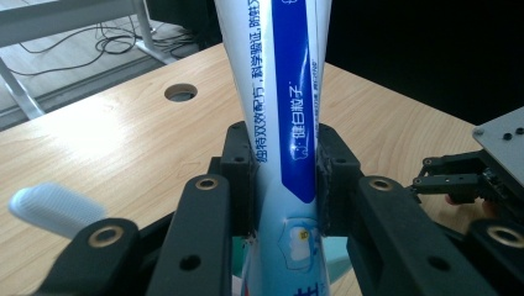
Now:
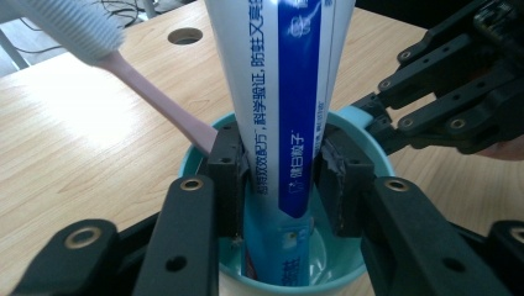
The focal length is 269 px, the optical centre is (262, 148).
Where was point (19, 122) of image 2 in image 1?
[19, 180]
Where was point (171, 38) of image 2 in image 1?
[167, 94]
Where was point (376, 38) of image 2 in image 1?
[356, 102]
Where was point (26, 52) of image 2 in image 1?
[21, 74]
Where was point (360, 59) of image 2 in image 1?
[340, 124]
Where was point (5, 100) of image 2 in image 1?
[7, 156]
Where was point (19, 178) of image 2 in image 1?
[16, 241]
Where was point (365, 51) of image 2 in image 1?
[345, 115]
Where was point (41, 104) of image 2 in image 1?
[41, 161]
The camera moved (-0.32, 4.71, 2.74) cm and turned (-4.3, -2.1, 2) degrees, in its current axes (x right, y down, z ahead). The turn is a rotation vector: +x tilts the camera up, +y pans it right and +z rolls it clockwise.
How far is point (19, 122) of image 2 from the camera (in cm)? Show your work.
Match in image 1: (19, 180)
Lens distortion: small
Corrected for the turn = (19, 180) rotated by (4.3, 2.1, -2) degrees = (39, 167)
Disparity in y = 167 − 122 = 45 px
Pixels from centre = 167 − 148 = 19 px
Depth = (focal length × move down − pixels from centre × move ahead) / disparity = (269 × 4.71 − 19 × 2.74) / 45 = (1266.99 − 52.06) / 45 = 1214.93 / 45 = 27.0 cm
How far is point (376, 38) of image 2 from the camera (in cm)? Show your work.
Match in image 1: (356, 102)
Lens distortion: small
Corrected for the turn = (356, 102) rotated by (4.3, 2.1, -2) degrees = (367, 77)
Disparity in y = 77 − 38 = 39 px
Pixels from centre = 77 − 148 = -71 px
Depth = (focal length × move down − pixels from centre × move ahead) / disparity = (269 × 4.71 − (-71) × 2.74) / 39 = (1266.99 − (-194.54)) / 39 = 1461.53 / 39 = 37.5 cm
